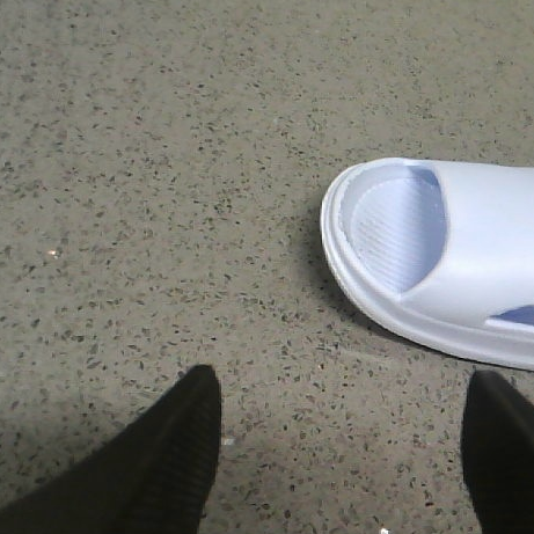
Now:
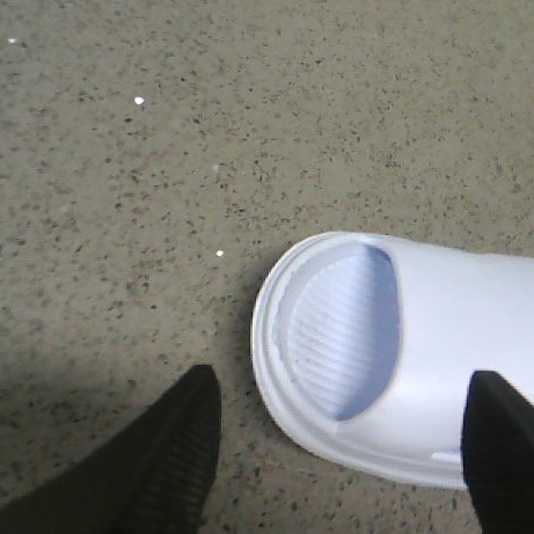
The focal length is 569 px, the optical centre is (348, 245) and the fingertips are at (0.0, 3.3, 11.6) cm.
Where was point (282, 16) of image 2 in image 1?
[320, 3]
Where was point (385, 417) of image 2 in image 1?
[440, 284]
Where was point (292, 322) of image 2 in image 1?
[353, 220]
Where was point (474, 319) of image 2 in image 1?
[512, 211]
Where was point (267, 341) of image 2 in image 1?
[334, 228]
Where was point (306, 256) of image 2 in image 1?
[359, 170]
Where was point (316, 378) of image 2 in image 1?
[378, 265]
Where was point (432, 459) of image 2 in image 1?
[487, 326]
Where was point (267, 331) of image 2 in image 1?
[333, 222]
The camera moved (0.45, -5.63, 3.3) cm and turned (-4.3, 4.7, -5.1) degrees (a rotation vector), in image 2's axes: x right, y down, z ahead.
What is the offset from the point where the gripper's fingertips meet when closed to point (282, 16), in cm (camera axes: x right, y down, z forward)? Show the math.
Match in image 1: (320, 3)
Lens distortion: small
With the camera's turn undone = (320, 3) rotated by (4.3, -4.7, 5.1) degrees = (296, -55)
Disparity in y = -55 - 16 = -71 px
Pixels from centre = -55 - 245 = -300 px
Depth = (focal length × move down - pixels from centre × move ahead) / disparity = (569 × (-5.63) - (-300) × 3.3) / (-71) = (-3203.47 - (-990)) / (-71) = -2213.47 / (-71) = 31.2 cm
Right of the camera = (x - centre x) × depth / focal length = (282 - 348) × 31.2 / 569 = -3.6 cm
Down from the camera = (y - centre y) × depth / focal length = (16 - 245) × 31.2 / 569 = -12.6 cm
From the fingertips = (right, down, depth) - fingertips = (-3.6, -12.6, 31.2) - (0.0, 3.3, 11.6) = (-3.6, -15.9, 19.6) cm
Is that point where the fingertips would close? no
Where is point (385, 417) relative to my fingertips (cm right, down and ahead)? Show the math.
Match in image 1: (440, 284)
Lens distortion: small
With the camera's turn undone = (440, 284) rotated by (4.3, -4.7, 5.1) degrees = (391, 247)
Disparity in y = 247 - 417 = -170 px
Pixels from centre = 247 - 245 = 2 px
Depth = (focal length × move down - pixels from centre × move ahead) / disparity = (569 × (-5.63) - 2 × 3.3) / (-170) = (-3203.47 - 6.6) / (-170) = -3210.07 / (-170) = 18.9 cm
Right of the camera = (x - centre x) × depth / focal length = (385 - 348) × 18.9 / 569 = 1.2 cm
Down from the camera = (y - centre y) × depth / focal length = (417 - 245) × 18.9 / 569 = 5.7 cm
From the fingertips = (right, down, depth) - fingertips = (1.2, 5.7, 18.9) - (0.0, 3.3, 11.6) = (1.2, 2.4, 7.3) cm
Is that point where the fingertips would close? no
